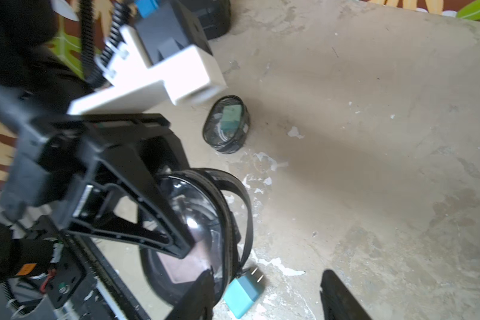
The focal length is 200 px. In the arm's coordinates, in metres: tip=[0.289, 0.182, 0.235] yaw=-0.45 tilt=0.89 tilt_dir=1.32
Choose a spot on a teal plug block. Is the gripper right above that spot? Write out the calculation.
Teal plug block: pixel (244, 289)
Where the gripper would land: (302, 266)
Gap right in the image ≈ -0.080 m
Gap up in the image ≈ -0.028 m
Image right, in the arm's axes = (cos(yaw), sin(yaw)) = (cos(-0.45), sin(-0.45)) = (0.900, -0.435)
Image up, in the arm's axes = (-sin(yaw), cos(yaw)) = (0.435, 0.900)
Move = gap right × image right + gap up × image up = -0.080 × (0.900, -0.435) + (-0.028) × (0.435, 0.900) = (-0.084, 0.010) m
Target = tip + move = (0.289, 0.182) + (-0.084, 0.010) = (0.205, 0.192) m
Length of the move = √((-0.084)² + 0.010²) = 0.085 m
Lined up (within 0.02 m)? 0.085 ≥ 0.02, so no
